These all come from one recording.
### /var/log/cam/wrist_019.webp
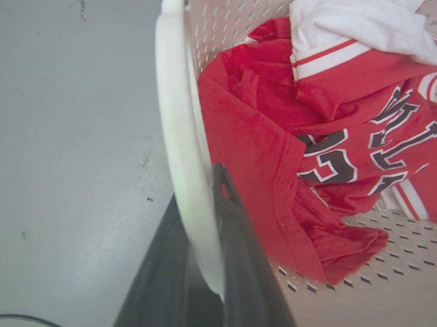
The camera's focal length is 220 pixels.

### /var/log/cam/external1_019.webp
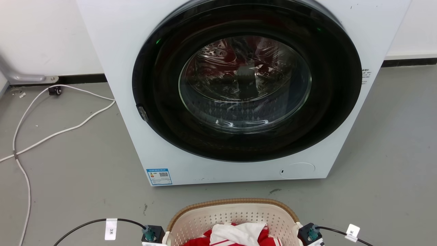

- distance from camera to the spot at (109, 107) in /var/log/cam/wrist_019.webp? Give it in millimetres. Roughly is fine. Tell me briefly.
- The range from the camera to the spot at (109, 107) in /var/log/cam/wrist_019.webp is 377 mm.
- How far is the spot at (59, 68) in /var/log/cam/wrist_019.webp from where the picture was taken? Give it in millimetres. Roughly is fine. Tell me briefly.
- Along the camera's viewing axis, the spot at (59, 68) in /var/log/cam/wrist_019.webp is 372 mm out.
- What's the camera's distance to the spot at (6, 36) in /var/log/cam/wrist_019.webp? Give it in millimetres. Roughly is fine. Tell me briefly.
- The spot at (6, 36) in /var/log/cam/wrist_019.webp appears at a camera distance of 360 mm.
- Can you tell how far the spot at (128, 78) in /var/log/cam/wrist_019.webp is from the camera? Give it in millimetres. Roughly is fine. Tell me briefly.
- Looking through the camera, the spot at (128, 78) in /var/log/cam/wrist_019.webp is about 381 mm away.
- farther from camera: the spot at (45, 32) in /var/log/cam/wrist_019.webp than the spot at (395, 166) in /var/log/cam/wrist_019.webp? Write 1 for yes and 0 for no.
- 1
